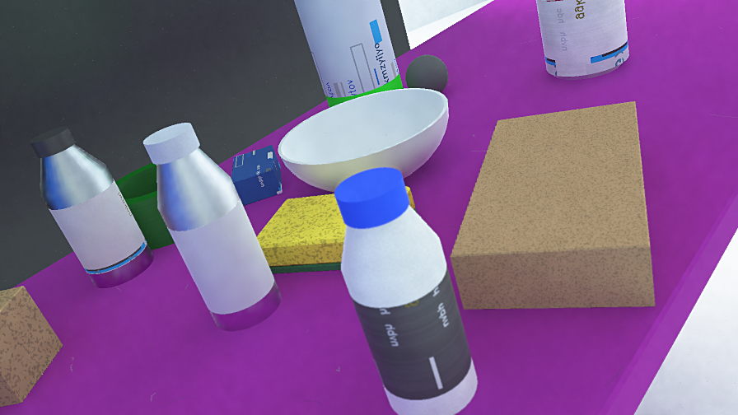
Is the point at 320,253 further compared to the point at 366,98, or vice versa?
the point at 366,98

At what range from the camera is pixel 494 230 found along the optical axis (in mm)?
352

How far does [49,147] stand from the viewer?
47.0 cm

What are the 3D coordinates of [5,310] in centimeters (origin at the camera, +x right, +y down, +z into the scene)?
(-24.1, 6.9, 40.7)

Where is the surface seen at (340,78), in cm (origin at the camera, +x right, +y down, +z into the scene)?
(-3.0, -13.8, 65.5)

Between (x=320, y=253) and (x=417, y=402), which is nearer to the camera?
(x=417, y=402)

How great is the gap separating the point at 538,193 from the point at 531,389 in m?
0.127

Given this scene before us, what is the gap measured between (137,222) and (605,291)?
1.309ft

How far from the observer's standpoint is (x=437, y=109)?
0.561 metres

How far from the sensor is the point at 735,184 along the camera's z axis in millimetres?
393

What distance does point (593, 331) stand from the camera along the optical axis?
12.45 inches

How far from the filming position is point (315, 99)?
1.117 metres

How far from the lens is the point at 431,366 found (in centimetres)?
27.9

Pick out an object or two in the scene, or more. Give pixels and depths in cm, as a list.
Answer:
- bottle [212,230]: 37.3 cm
- ball [427,73]: 67.5 cm
- box [257,175]: 57.5 cm

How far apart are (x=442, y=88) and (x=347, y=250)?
45.9 centimetres

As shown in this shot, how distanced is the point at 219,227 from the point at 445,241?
15.6 cm

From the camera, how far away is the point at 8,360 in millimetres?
401

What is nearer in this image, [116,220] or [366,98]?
[116,220]
